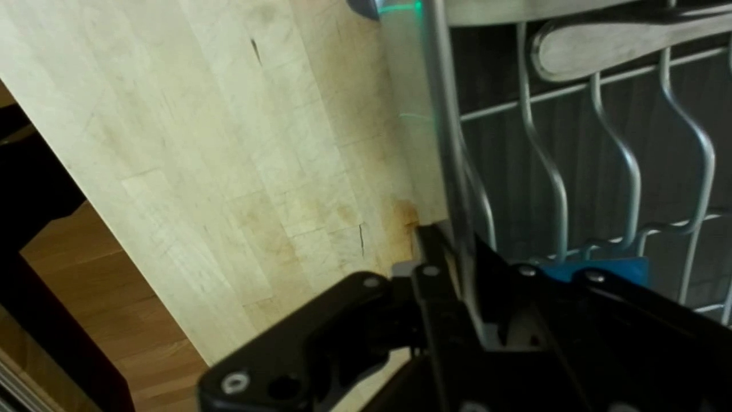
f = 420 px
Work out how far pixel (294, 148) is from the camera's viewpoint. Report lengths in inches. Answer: 8.9 in
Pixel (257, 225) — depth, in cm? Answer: 24.6 cm
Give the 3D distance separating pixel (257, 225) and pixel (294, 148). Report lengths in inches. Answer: 2.1 in
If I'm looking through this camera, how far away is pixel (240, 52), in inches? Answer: 7.8 in
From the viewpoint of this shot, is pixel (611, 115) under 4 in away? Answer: Nope
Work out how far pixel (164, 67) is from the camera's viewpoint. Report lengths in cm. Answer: 19.8 cm
